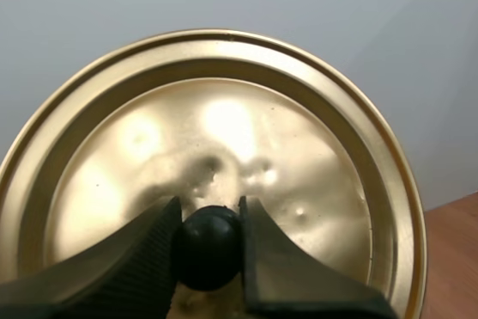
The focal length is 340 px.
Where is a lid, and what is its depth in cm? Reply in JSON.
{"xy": [204, 118], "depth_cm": 15.5}
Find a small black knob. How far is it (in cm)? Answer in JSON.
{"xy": [207, 243], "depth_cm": 11.3}
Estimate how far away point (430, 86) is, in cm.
61.3
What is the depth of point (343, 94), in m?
0.153
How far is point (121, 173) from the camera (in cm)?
14.7
